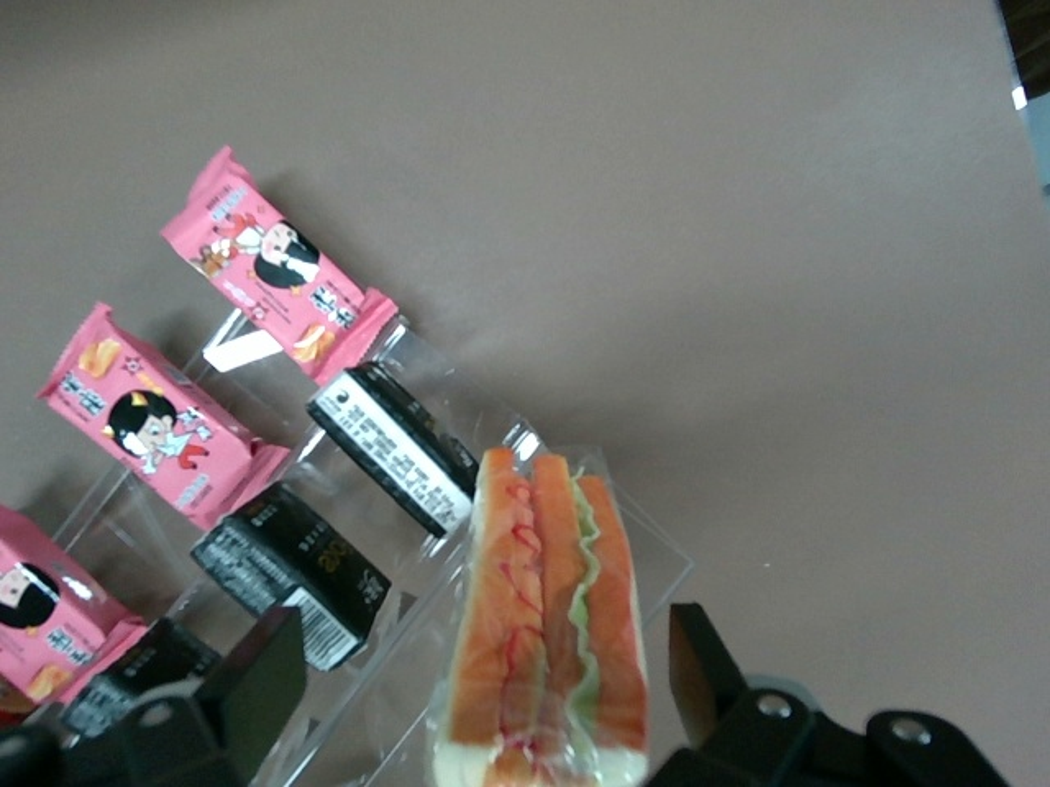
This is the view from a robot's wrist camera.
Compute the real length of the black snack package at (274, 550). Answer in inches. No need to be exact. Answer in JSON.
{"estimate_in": 3}
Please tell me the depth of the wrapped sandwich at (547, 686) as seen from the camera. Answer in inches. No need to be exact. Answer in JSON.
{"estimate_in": 6}
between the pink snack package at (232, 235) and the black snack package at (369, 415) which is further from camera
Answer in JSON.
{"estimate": "pink snack package"}
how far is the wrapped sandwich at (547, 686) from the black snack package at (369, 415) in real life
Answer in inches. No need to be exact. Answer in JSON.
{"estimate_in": 5}
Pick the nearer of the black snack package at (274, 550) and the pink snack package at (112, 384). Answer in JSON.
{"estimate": "black snack package"}
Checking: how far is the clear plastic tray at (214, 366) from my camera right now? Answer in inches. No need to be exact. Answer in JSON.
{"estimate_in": 15}
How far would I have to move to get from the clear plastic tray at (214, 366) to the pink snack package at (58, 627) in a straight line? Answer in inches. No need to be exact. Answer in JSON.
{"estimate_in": 6}
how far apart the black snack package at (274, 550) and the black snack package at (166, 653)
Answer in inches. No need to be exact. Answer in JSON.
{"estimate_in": 3}
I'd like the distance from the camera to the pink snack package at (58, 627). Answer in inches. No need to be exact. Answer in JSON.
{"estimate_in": 12}
